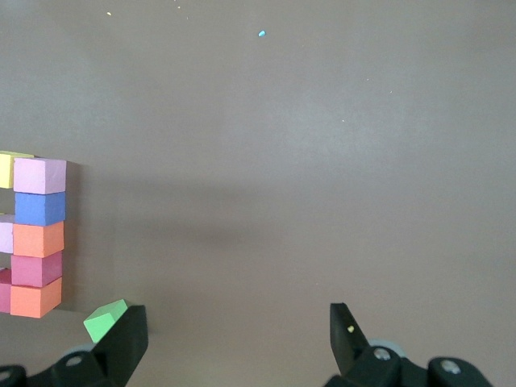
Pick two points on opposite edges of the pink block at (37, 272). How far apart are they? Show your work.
Real size ≈ 5.8 cm
Edge pixels: (36, 257), (38, 287)
Apparent size = √((38 − 36)² + (287 − 257)²) = 30 px
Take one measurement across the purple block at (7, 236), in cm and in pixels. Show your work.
Real size ≈ 7.6 cm
Edge pixels: (7, 214), (7, 252)
Apparent size = 252 − 214 = 38 px
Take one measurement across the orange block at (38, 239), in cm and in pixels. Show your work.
Real size ≈ 6.0 cm
Edge pixels: (38, 226), (39, 257)
Apparent size = √((39 − 38)² + (257 − 226)²) = 31 px
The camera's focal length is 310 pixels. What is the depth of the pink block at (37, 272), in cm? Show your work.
Distance = focal length × real size ÷ apparent size = 310 × 5.8 ÷ 30 = 59.9 cm
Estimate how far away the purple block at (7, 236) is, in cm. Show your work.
Distance = focal length × real size ÷ apparent size = 310 × 7.6 ÷ 38 = 62.0 cm
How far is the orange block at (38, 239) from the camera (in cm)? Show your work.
Distance = focal length × real size ÷ apparent size = 310 × 6.0 ÷ 31 = 60.0 cm
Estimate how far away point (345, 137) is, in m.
0.593
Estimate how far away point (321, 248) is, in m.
0.624
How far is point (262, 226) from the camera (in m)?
0.623
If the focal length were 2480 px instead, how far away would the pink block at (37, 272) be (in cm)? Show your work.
Distance = focal length × real size ÷ apparent size = 2480 × 5.8 ÷ 30 = 479.5 cm
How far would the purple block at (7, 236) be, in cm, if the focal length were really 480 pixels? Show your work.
Distance = focal length × real size ÷ apparent size = 480 × 7.6 ÷ 38 = 96.0 cm
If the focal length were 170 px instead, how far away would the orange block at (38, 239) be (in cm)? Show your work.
Distance = focal length × real size ÷ apparent size = 170 × 6.0 ÷ 31 = 32.9 cm
